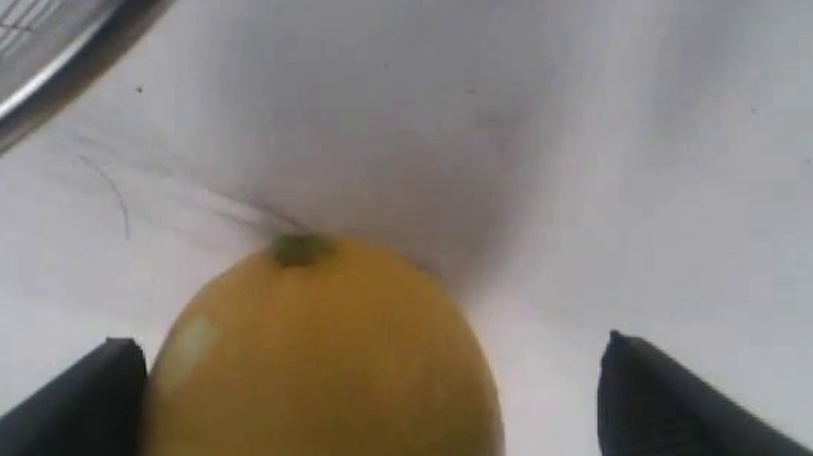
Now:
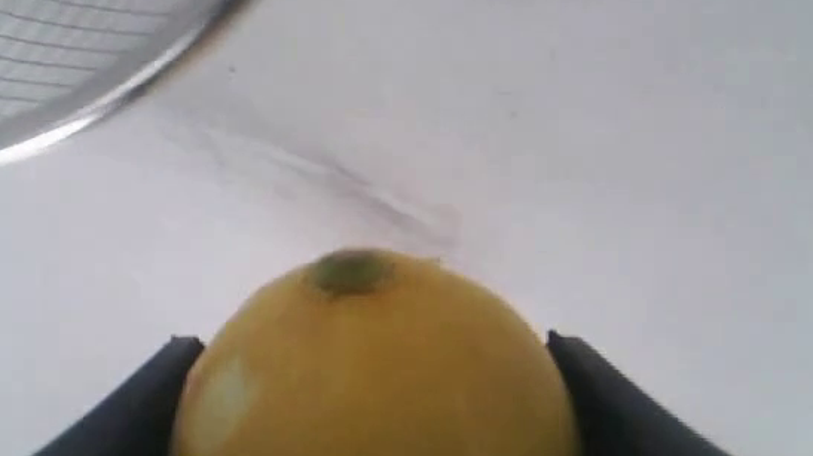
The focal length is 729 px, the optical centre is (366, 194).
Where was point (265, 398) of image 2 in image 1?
moved
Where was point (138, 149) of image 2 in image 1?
[20, 192]
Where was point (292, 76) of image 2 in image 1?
[216, 99]
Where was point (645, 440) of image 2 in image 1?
on the gripper
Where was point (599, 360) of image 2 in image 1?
on the gripper
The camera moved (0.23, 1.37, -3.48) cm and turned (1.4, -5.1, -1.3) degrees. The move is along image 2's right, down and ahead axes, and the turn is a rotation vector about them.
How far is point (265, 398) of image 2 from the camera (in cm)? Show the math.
Same point in image 1: it moved, so can't triangulate
Estimated depth ≈ 8.7 cm
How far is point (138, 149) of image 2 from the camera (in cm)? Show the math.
Same point in image 1: (20, 192)
Lens distortion: small
With the camera's turn undone = (20, 192) rotated by (-1.4, 5.1, 1.3) degrees = (96, 203)
Shift in y = 203 - 149 = 54 px
Pixels from centre = 203 - 194 = 9 px
Depth = (focal length * move down - pixels from centre * move ahead) / shift = (729 * 1.37 - 9 * (-3.48)) / 54 = (998.73 - (-31.32)) / 54 = 1030.05 / 54 = 19.1 cm
